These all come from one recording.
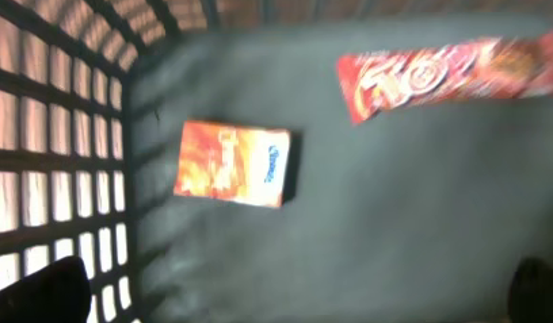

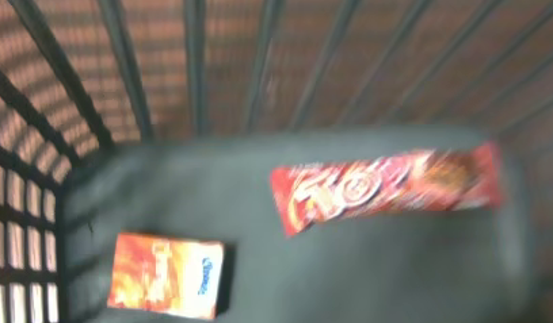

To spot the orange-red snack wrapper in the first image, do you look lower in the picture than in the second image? No.
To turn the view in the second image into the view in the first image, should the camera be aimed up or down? Down.
